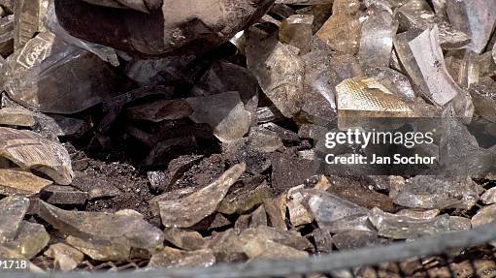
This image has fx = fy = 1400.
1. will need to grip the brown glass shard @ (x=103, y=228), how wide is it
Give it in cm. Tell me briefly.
Somewhere near 1.4 cm.
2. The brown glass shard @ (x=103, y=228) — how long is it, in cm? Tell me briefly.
Around 3.9 cm, longest side.
